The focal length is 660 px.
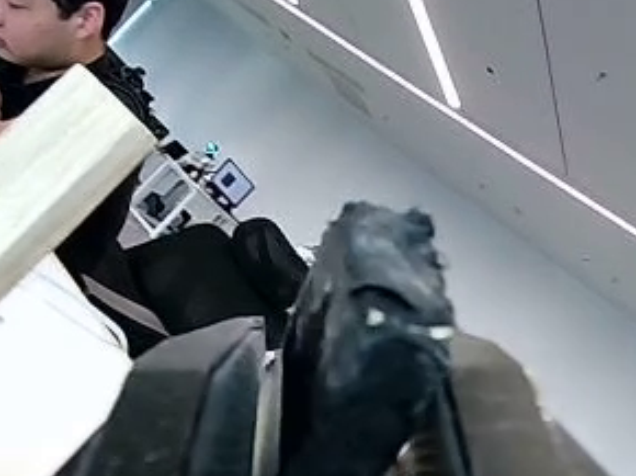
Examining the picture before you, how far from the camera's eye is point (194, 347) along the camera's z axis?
85mm

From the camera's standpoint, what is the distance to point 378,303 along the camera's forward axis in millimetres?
74

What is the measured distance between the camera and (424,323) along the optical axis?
73 mm

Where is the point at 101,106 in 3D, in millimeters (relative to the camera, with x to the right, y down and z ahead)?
(-72, -44, 228)

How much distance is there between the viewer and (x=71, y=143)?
0.733 feet

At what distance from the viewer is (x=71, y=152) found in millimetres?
222

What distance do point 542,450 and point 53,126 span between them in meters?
0.204

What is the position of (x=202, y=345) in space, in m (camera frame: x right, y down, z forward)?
(-0.015, 0.014, 0.085)

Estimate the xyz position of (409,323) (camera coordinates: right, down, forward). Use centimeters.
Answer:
(1.0, 1.0, 7.2)

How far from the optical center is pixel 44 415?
0.531 m

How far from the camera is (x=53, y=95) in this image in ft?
0.761

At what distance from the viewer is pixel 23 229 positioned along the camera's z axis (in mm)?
213

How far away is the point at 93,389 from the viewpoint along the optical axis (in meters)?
0.646
